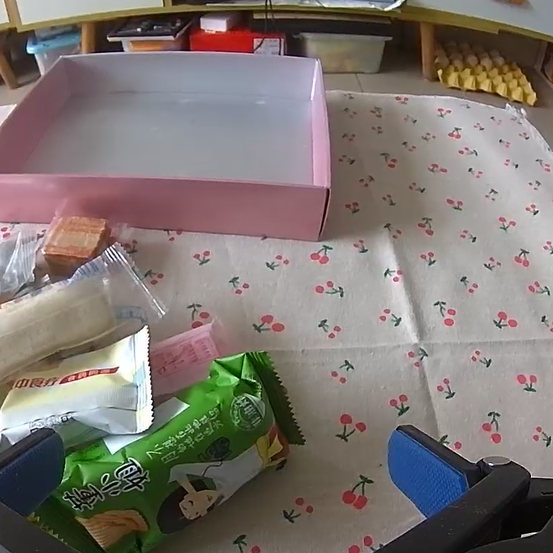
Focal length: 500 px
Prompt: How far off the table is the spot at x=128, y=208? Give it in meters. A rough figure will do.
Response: 0.02 metres

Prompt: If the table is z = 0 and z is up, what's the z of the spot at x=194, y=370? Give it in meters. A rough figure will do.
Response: 0.02 metres

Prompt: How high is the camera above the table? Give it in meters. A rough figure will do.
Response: 0.23 metres

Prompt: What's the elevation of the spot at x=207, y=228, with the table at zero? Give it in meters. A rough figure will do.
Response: 0.00 metres

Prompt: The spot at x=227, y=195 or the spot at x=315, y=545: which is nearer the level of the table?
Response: The spot at x=315, y=545

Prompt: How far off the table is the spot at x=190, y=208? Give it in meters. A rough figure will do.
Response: 0.02 metres

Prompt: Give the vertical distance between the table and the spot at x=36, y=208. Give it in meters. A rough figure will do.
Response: 0.02 metres

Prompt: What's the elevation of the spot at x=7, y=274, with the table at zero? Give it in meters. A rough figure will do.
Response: 0.04 metres

